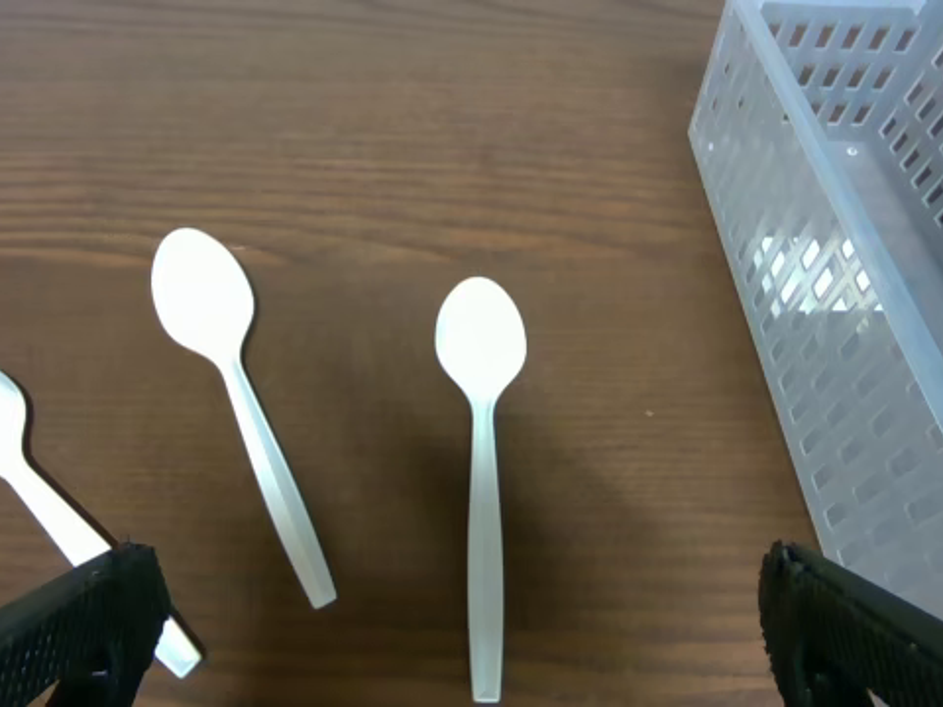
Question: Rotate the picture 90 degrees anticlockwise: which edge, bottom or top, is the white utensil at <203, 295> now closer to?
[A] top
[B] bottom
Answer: B

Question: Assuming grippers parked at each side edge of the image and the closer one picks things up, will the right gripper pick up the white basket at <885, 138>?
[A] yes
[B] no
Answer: A

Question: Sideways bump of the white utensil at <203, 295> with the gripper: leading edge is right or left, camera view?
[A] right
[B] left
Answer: B

